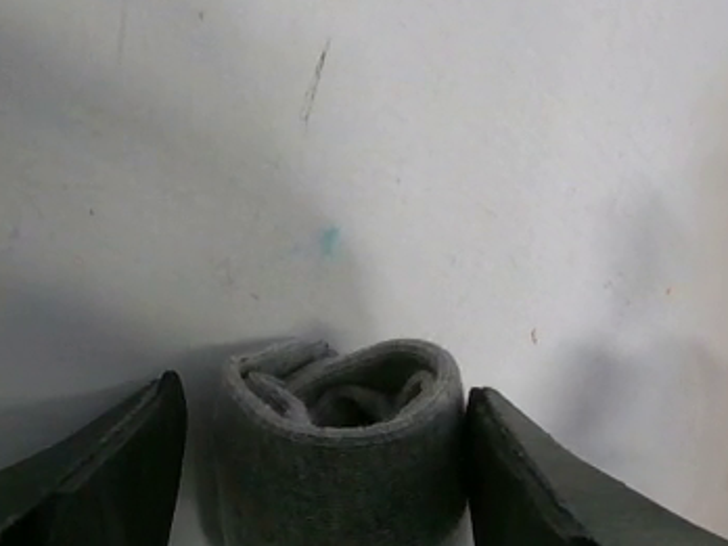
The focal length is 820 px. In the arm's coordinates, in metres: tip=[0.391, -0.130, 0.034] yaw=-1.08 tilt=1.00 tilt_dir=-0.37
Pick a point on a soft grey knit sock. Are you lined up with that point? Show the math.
Soft grey knit sock: at (337, 450)
Going straight down, the gripper lands at: (322, 401)
Error right in the image ≈ -0.013 m
Error up in the image ≈ 0.000 m
Image right, in the arm's axes = (cos(yaw), sin(yaw)) = (cos(-1.08), sin(-1.08)) = (0.471, -0.882)
Image up, in the arm's axes = (-sin(yaw), cos(yaw)) = (0.882, 0.471)
Move = error right × image right + error up × image up = -0.013 × (0.471, -0.882) + 0.000 × (0.882, 0.471) = (-0.006, 0.011) m
Goal = tip + move = (0.391, -0.130) + (-0.006, 0.011) = (0.385, -0.119) m
Length of the move = √((-0.006)² + 0.011²) = 0.013 m
Lined up (within 0.02 m)? 0.013 < 0.02, so yes
